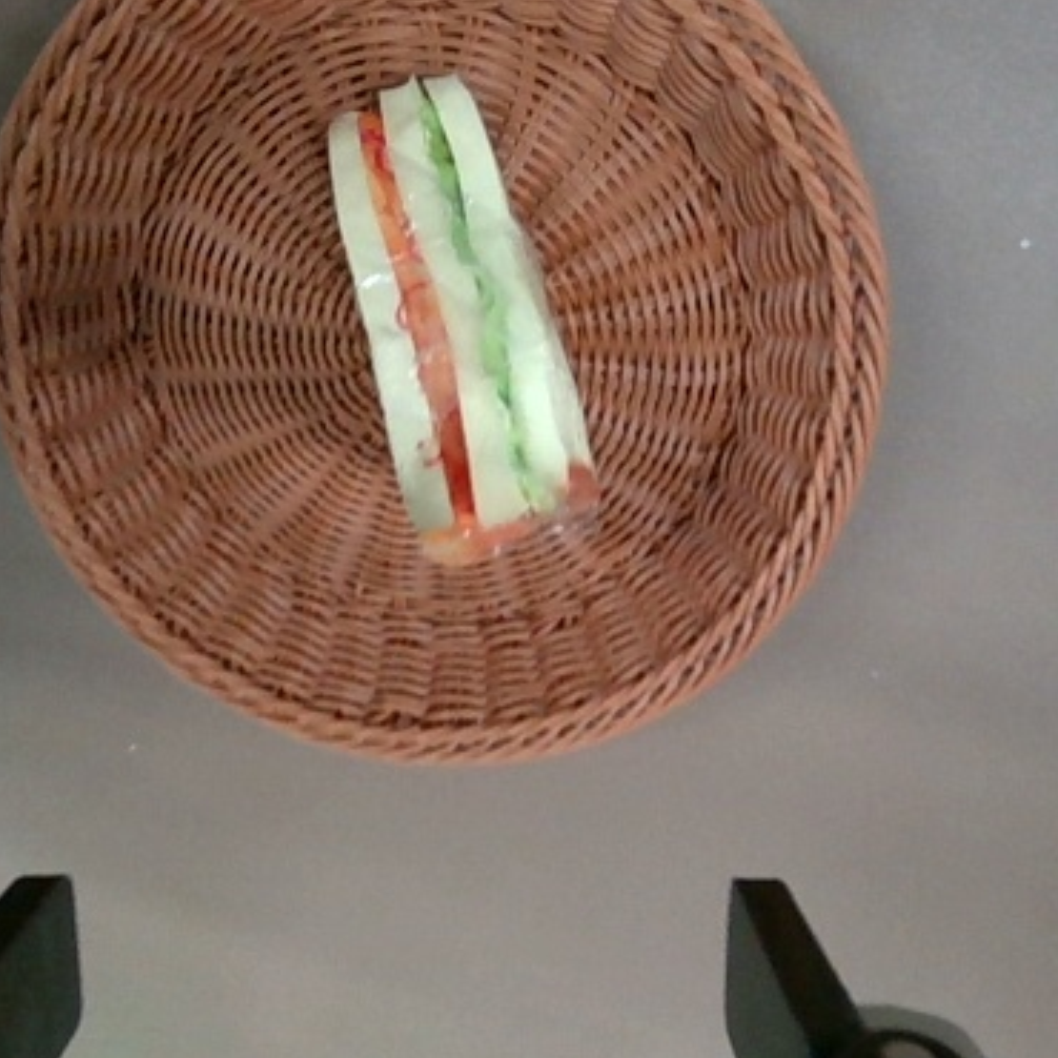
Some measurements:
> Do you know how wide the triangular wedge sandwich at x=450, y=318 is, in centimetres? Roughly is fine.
5 centimetres
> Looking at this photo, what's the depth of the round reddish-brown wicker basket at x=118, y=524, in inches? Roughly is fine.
16 inches
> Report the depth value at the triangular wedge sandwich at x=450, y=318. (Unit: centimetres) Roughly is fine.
31 centimetres
